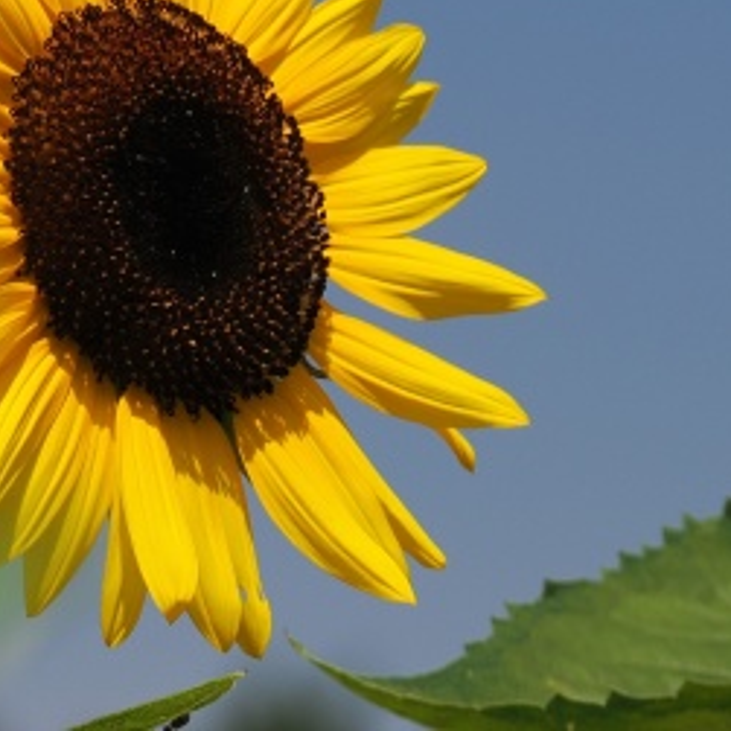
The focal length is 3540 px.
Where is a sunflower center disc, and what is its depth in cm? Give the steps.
Position in the image: (167, 205)
Edges: (94, 7), (234, 409)
Size in pixels = √((234 - 94)² + (409 - 7)²) = 426 px
Physical size ≈ 7.9 cm
Depth = focal length · physical size / size in pixels = 3540 · 7.9 / 426 = 65.6 cm
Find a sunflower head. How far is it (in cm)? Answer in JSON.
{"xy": [144, 222], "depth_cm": 65.2}
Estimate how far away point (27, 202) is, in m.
0.63
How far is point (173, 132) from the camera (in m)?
0.66
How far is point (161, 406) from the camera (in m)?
0.64
